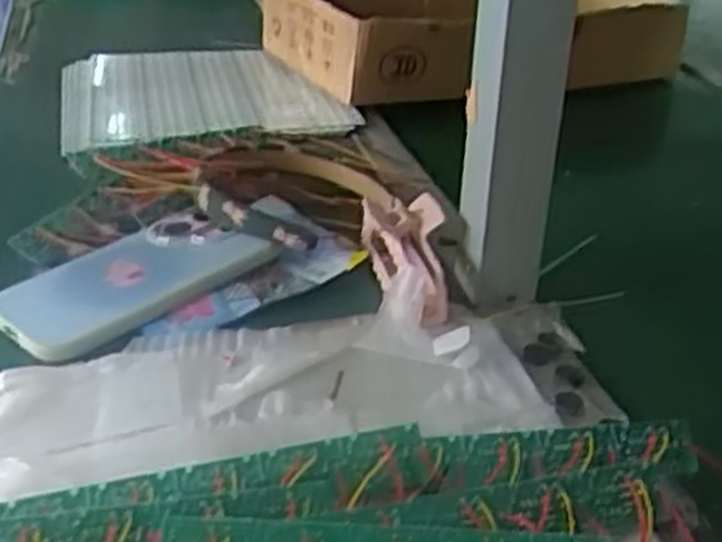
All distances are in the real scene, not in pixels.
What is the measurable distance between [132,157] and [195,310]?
0.172 meters

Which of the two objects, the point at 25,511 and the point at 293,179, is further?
the point at 293,179

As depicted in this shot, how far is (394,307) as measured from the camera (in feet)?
1.697

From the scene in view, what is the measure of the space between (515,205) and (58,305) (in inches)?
10.44

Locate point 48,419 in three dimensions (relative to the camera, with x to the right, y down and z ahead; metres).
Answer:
(-0.150, 0.071, 0.460)

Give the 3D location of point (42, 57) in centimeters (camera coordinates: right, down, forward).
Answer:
(-33.6, -22.5, 100.9)

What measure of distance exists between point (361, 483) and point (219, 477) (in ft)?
0.193

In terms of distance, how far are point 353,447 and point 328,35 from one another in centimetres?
51.3

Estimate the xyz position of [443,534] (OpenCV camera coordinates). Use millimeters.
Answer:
(32, 103, 363)

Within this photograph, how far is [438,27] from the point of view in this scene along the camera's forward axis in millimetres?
781

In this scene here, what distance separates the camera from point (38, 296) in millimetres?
547

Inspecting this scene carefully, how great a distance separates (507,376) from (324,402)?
98 millimetres

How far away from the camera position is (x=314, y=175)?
0.687 m

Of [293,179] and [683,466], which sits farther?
[293,179]

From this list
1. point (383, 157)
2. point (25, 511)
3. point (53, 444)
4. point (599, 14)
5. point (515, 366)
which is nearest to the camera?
point (25, 511)

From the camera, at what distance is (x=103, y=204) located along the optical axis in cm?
64.9

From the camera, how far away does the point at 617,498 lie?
0.392m

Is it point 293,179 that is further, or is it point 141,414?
point 293,179

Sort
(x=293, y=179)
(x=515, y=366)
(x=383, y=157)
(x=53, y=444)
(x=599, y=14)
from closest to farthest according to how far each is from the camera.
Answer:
(x=53, y=444), (x=515, y=366), (x=293, y=179), (x=383, y=157), (x=599, y=14)

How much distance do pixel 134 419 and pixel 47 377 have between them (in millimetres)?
61

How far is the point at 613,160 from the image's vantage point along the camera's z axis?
926mm

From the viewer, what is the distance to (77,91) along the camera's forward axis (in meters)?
0.931

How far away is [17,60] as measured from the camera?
0.951 meters
